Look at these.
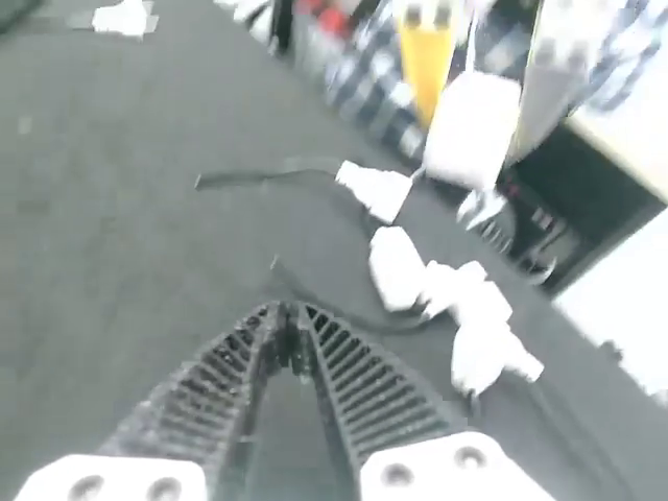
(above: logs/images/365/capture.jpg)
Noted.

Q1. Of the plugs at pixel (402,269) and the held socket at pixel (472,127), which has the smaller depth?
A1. the held socket

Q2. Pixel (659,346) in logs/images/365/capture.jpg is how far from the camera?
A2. 1.295 m

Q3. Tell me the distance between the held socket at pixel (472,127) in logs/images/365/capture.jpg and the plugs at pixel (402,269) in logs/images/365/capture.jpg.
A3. 0.136 m

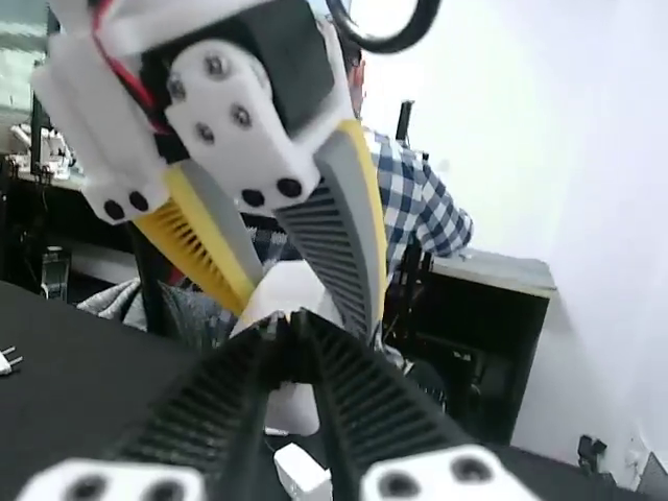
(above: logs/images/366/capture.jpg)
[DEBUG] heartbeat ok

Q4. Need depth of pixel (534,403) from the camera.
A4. 1.489 m

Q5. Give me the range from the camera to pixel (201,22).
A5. 0.086 m

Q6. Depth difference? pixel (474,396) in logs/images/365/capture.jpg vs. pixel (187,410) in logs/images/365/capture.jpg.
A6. 0.213 m

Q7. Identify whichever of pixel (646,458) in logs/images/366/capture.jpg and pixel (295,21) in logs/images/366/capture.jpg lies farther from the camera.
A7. pixel (646,458) in logs/images/366/capture.jpg

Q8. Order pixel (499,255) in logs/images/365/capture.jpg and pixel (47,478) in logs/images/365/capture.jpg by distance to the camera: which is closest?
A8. pixel (47,478) in logs/images/365/capture.jpg

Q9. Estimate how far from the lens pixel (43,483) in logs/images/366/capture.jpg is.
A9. 0.070 m

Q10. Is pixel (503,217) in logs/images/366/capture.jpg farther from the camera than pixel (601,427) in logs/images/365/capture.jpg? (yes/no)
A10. yes

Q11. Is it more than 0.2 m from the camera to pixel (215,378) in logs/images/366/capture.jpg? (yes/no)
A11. no

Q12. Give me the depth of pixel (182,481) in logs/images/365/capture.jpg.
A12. 0.072 m

